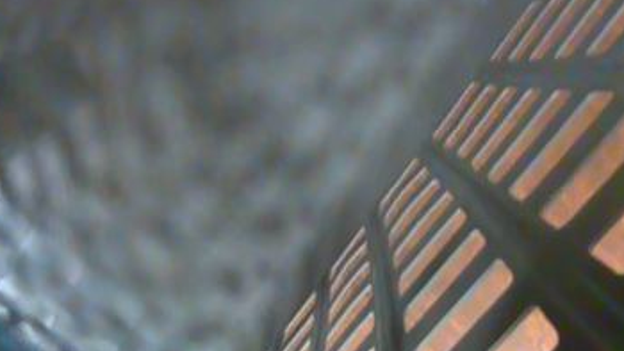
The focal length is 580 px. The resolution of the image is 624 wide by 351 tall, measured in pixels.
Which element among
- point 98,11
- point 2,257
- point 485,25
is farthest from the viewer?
point 2,257

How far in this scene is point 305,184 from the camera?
0.879 ft

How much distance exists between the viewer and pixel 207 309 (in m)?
0.282

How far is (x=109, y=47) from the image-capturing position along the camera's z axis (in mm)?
271

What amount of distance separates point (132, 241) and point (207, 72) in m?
0.091

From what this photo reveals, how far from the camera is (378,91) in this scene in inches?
10.18

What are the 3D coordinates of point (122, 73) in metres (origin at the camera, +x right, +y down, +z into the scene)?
(-0.089, -0.047, 0.272)

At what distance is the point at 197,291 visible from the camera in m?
0.281

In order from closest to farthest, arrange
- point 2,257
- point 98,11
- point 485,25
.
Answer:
point 485,25 < point 98,11 < point 2,257

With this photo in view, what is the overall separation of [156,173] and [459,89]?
144 mm

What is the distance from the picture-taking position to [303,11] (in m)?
0.259

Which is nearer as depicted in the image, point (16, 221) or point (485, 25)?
point (485, 25)

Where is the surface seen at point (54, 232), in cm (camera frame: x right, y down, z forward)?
(-13.1, 2.9, 28.6)

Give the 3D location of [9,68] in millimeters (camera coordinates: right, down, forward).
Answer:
(-146, -51, 278)

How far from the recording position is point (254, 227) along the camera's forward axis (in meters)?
0.274

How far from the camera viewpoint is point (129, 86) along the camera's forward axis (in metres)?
0.273

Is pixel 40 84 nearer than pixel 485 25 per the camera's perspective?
No

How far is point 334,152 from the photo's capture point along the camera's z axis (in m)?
0.264

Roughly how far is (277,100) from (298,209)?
5.1 cm

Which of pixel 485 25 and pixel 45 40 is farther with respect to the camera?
pixel 45 40

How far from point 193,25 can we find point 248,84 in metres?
0.036

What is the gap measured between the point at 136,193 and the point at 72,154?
0.037m
